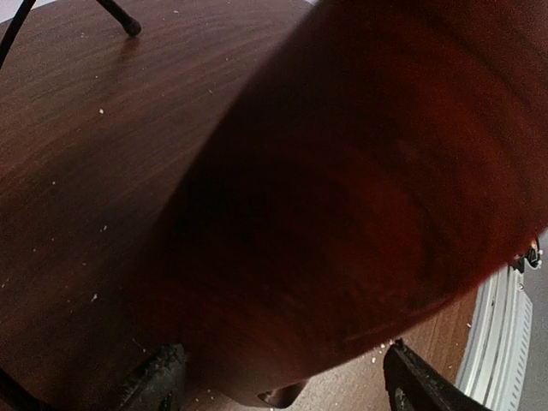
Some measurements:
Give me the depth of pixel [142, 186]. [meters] Close to 0.19m.
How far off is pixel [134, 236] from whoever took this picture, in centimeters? Roughly 18cm.
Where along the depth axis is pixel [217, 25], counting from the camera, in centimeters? 33cm from the camera.
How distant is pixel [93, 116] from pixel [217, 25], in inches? 9in or so.
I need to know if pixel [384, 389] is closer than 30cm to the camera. Yes
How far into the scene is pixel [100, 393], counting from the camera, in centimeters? Its depth is about 12cm.
